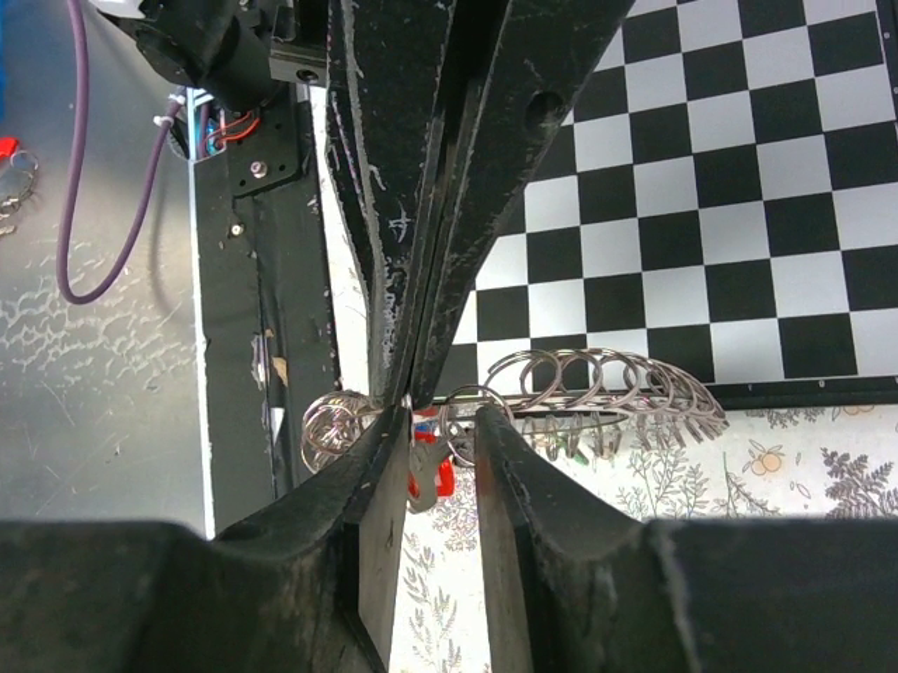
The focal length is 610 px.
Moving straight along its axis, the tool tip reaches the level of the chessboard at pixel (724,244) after 19.2 centimetres.
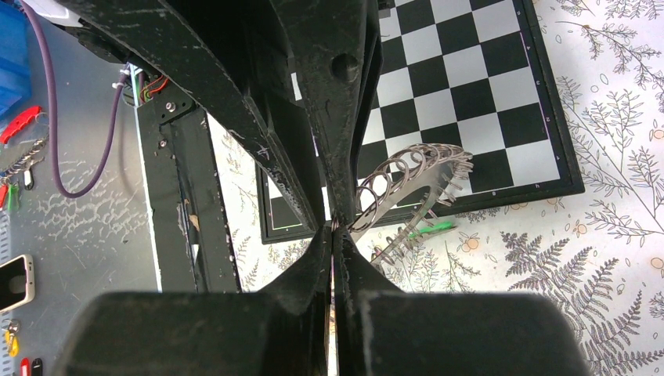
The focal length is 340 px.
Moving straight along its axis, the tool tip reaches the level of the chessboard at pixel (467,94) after 19.8 centimetres.
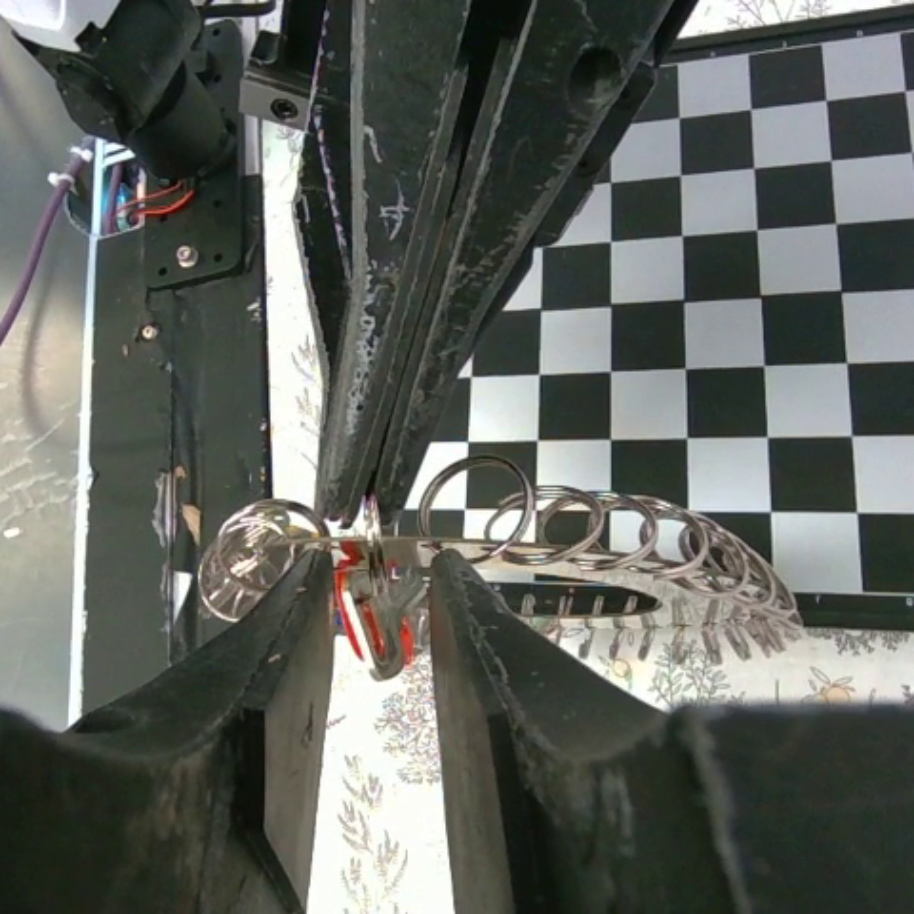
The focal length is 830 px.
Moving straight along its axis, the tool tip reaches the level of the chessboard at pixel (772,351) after 21.1 centimetres.
